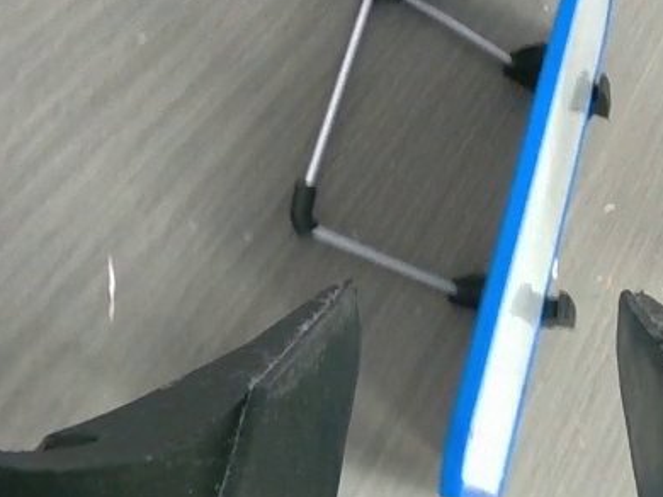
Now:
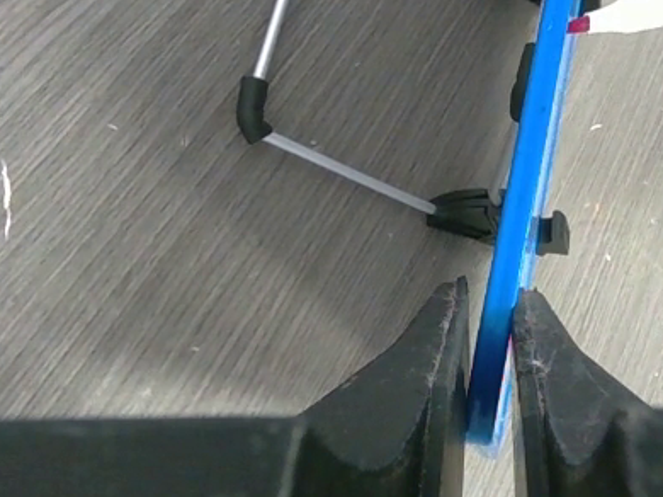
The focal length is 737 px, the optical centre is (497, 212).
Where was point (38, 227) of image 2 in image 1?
[134, 309]
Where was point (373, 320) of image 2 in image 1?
[401, 384]
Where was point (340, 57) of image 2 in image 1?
[378, 159]
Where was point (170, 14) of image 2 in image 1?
[240, 133]
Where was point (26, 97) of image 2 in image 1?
[128, 207]
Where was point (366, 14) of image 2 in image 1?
[401, 121]
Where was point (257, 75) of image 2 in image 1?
[307, 181]
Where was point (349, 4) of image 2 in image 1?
[386, 114]
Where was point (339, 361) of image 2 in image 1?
[371, 419]
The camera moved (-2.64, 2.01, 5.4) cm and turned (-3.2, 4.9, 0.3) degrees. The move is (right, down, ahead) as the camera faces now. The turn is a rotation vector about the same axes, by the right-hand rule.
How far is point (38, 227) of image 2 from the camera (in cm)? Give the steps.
Same point in image 1: (134, 309)
Lens distortion: small
Without the rotation = (134, 309) rotated by (3.2, -4.9, -0.3) degrees = (55, 273)
Disparity in y = 273 − 227 = 46 px
Pixels from centre = 273 − 212 = 61 px
Depth = (focal length × move down − pixels from centre × move ahead) / disparity = (737 × 2.01 − 61 × 5.4) / 46 = (1481.37 − 329.4) / 46 = 1151.97 / 46 = 25.0 cm
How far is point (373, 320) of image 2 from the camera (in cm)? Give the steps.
Same point in image 1: (401, 384)
Lens distortion: small
Without the rotation = (401, 384) rotated by (3.2, -4.9, -0.3) degrees = (338, 344)
Disparity in x = 338 − 373 = -35 px
Pixels from centre = 338 − 497 = -159 px
Depth = (focal length × move right − pixels from centre × move ahead) / disparity = (737 × (-2.64) − (-159) × 5.4) / (-35) = (-1945.68 − (-858.6)) / (-35) = -1087.08 / (-35) = 31.1 cm
